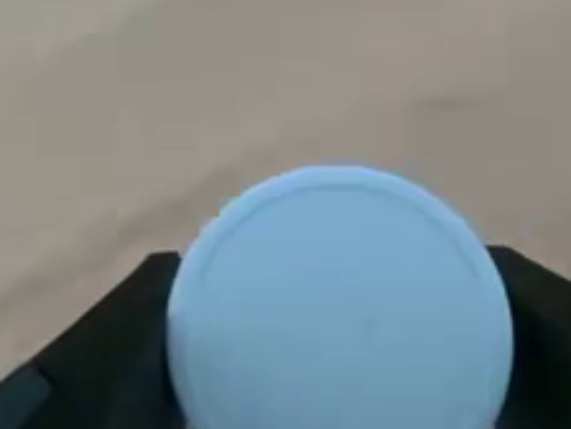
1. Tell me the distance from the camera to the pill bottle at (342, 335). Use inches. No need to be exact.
3
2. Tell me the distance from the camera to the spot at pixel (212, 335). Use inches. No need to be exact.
3
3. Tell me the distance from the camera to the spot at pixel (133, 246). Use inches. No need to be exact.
8
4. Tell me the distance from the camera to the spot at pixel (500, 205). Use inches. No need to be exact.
8
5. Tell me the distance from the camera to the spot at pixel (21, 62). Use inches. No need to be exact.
8
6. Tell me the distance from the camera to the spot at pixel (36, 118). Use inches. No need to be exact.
8
